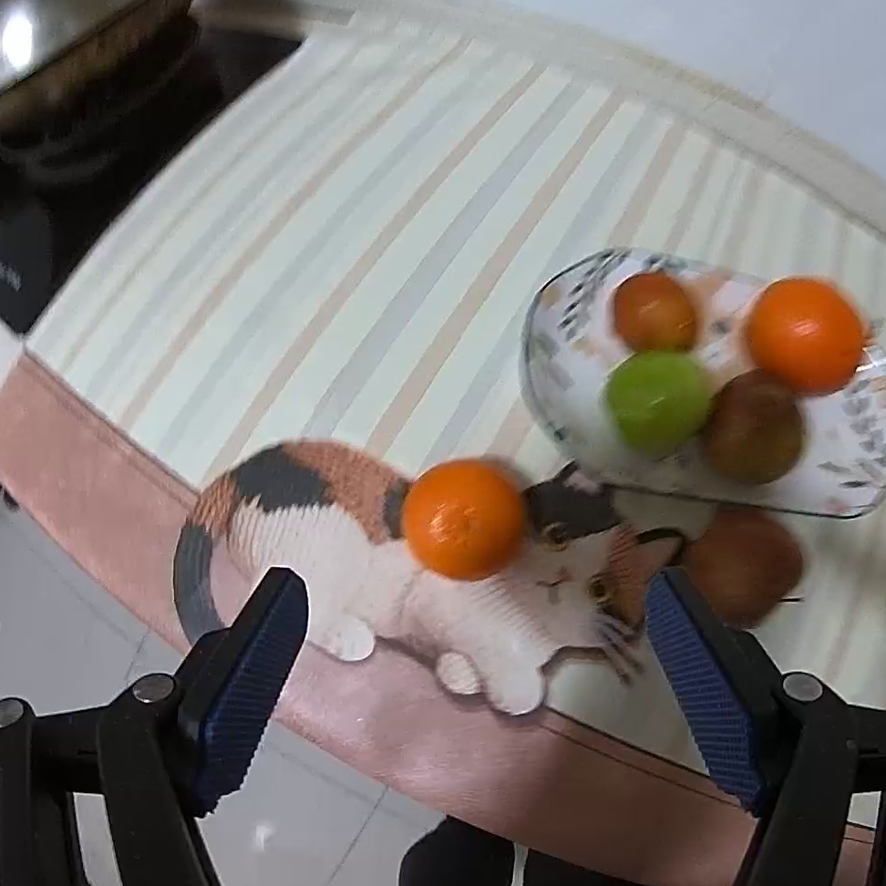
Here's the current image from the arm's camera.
**Question:** With left and right reversed by mistake, which of the black stove at x=15, y=206 or the green fruit at x=659, y=395 would be picked as 'the one on the right'?
**Answer:** the black stove

**Question:** If you packed items into a bag while scanning the picture left to right, would the green fruit at x=659, y=395 go in after the orange at x=461, y=510?
**Answer:** yes

**Question:** Scanning the photo from the right edge inward, does the orange at x=461, y=510 show up earlier than the black stove at x=15, y=206?
**Answer:** yes

**Question:** Trimming the image upward from its lower edge, which of the green fruit at x=659, y=395 or the black stove at x=15, y=206 is the first to be trimmed off?
**Answer:** the green fruit

**Question:** Treated as a south-up map, would the green fruit at x=659, y=395 lie to the north of the black stove at x=15, y=206?
**Answer:** yes

